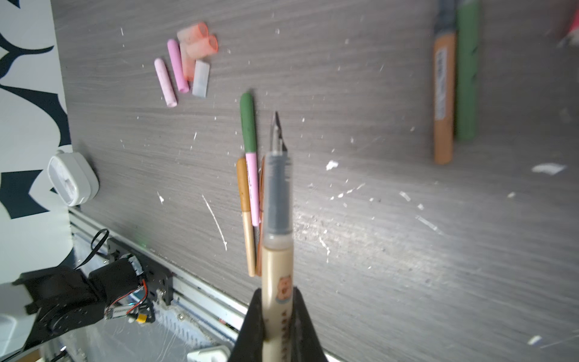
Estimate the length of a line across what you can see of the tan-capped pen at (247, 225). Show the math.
Real size ~ 13.7 cm
Opposite edges: (240, 158), (253, 276)
Size in the image = sqrt((253 - 240)**2 + (276 - 158)**2) = 119 px
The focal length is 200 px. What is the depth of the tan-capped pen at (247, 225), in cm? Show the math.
Depth = focal length * real size / size in the image = 200 * 13.7 / 119 = 23.0 cm
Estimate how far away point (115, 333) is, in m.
0.502
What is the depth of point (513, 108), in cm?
13.1
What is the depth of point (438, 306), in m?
0.169
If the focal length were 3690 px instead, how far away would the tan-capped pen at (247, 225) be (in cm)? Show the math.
Depth = focal length * real size / size in the image = 3690 * 13.7 / 119 = 424.8 cm
